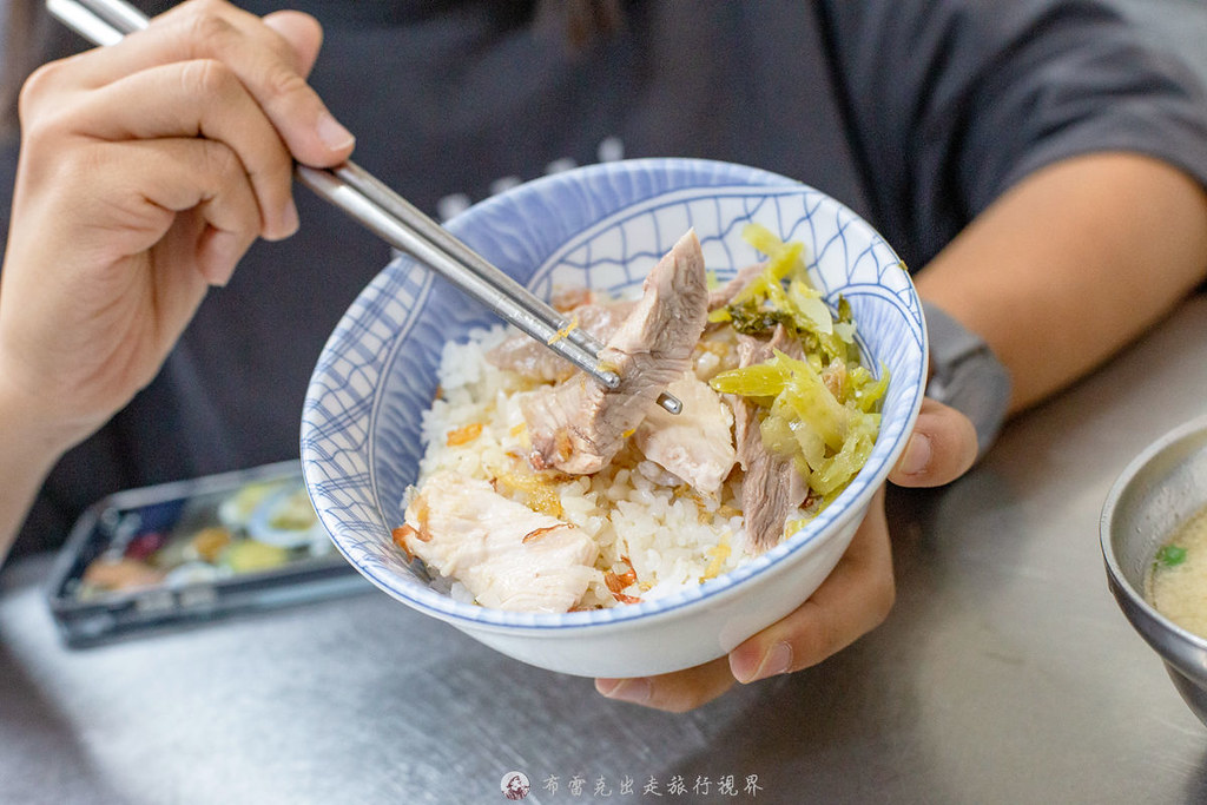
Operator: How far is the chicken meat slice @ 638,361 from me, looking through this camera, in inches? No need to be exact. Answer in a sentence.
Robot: Along the camera's viewing axis, the chicken meat slice @ 638,361 is 10 inches out.
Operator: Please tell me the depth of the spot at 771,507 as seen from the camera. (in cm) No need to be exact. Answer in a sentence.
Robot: The estimated depth of the spot at 771,507 from the camera is 24 centimeters.
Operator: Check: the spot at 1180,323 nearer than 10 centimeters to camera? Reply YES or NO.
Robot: NO
